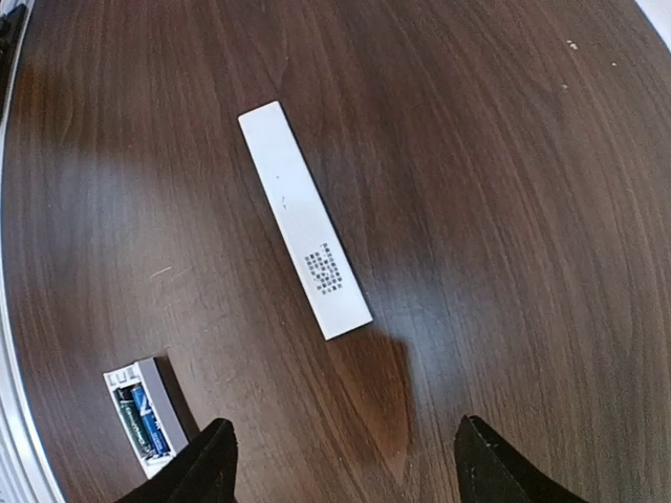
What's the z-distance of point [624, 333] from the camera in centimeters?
19.6 cm
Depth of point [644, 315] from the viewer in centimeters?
19.8 cm
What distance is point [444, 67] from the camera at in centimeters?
22.5 cm
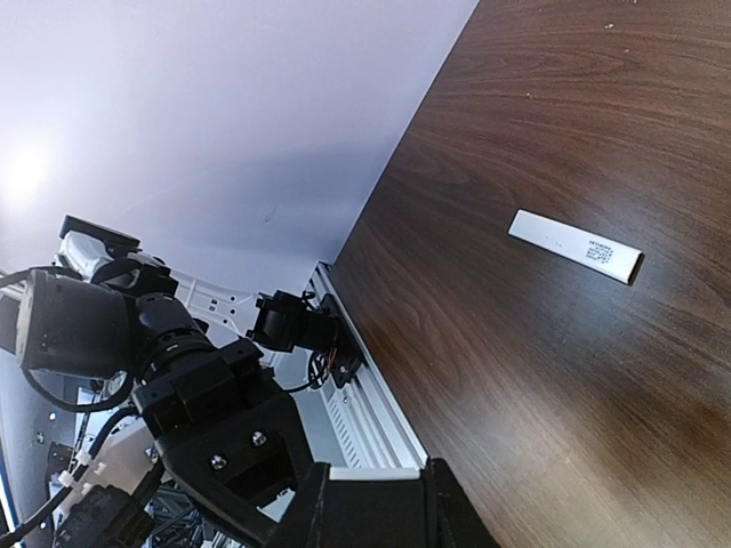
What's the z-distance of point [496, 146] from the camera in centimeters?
45.4 cm
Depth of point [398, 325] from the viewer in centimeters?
50.9 cm
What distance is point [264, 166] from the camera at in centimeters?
68.3 cm
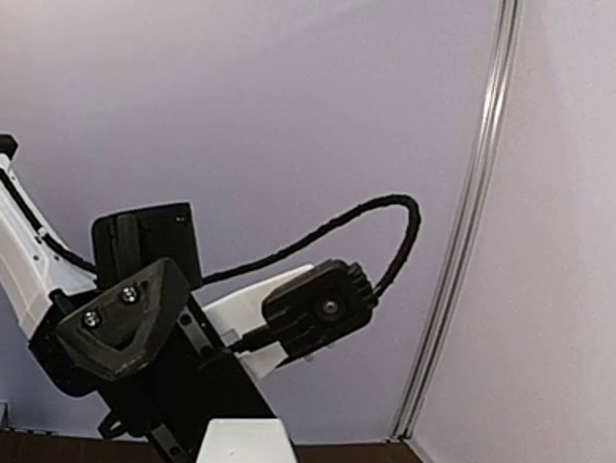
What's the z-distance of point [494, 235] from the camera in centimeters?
87.6 cm
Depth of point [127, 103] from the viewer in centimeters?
69.0 cm
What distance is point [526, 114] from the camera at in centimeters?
82.9 cm
